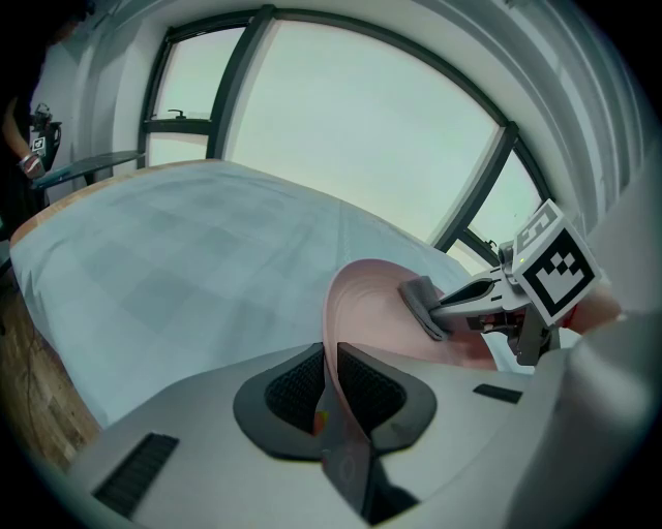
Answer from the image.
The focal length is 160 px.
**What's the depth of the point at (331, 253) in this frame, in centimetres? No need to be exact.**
It's 25 cm away.

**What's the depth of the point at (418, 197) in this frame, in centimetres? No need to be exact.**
It's 88 cm away.

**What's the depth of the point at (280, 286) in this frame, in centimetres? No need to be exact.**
It's 16 cm away.

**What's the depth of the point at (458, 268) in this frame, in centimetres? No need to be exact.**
It's 61 cm away.

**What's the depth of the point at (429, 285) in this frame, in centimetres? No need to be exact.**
It's 21 cm away.

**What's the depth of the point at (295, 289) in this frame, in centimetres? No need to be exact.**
It's 16 cm away.

